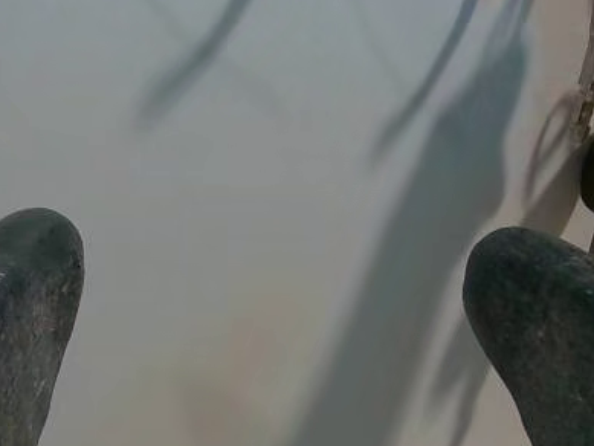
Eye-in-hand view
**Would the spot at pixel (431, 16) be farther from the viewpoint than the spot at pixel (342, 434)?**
no

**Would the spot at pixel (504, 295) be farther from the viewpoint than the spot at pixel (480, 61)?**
no

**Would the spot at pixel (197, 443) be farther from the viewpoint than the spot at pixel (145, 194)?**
yes

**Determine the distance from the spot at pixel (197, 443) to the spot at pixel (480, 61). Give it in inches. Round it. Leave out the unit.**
5

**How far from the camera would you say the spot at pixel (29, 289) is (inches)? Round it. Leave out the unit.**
3

